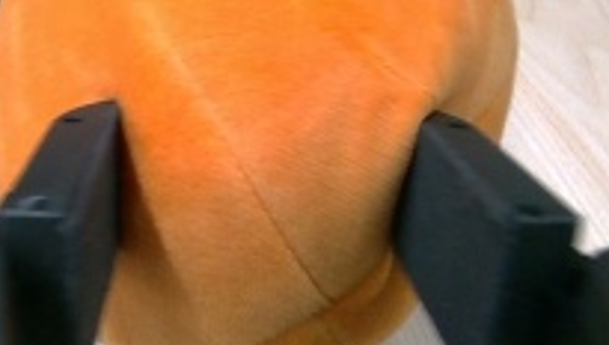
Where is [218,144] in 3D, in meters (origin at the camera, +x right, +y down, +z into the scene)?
(-0.013, -0.004, 0.096)

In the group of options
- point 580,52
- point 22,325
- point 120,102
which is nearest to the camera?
point 22,325

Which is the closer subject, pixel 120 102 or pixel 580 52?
pixel 120 102

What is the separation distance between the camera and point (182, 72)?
0.290ft

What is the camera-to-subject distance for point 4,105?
10.1cm

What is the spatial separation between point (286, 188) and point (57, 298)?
1.41 inches

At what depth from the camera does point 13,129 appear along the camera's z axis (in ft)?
0.323

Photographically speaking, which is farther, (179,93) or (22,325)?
(179,93)

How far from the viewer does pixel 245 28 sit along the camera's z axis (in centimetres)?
10.3

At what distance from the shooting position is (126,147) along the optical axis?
0.087 m

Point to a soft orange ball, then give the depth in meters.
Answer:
(248, 90), 0.100 meters

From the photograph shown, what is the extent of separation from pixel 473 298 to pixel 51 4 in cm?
7.2

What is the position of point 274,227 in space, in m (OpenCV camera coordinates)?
(-0.005, 0.008, 0.094)

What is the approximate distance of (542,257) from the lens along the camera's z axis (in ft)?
0.245

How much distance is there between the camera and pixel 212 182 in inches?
3.70

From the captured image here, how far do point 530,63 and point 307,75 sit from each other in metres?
0.174

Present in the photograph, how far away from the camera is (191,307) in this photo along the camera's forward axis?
9.0 centimetres

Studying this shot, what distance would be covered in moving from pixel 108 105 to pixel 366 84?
36 mm
